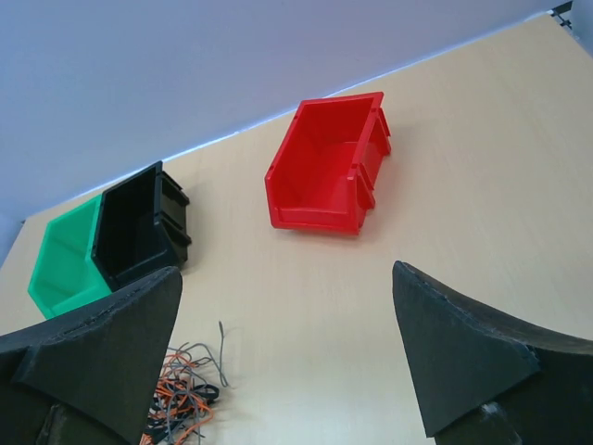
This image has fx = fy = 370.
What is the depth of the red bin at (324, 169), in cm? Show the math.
True size ≈ 13.5 cm
Opposite edges: (276, 155), (379, 164)
Size in the image = √((379 − 276)² + (164 − 155)²) = 103 px
Distance from the camera = focal length × true size / size in the image = 370 × 13.5 / 103 = 48.5 cm
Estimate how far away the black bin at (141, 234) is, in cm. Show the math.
True size ≈ 16.8 cm
Opposite edges: (92, 256), (188, 203)
Size in the image = √((188 − 92)² + (256 − 203)²) = 110 px
Distance from the camera = focal length × true size / size in the image = 370 × 16.8 / 110 = 56.5 cm
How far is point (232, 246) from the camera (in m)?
0.528
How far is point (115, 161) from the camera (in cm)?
74.7
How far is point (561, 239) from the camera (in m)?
0.350
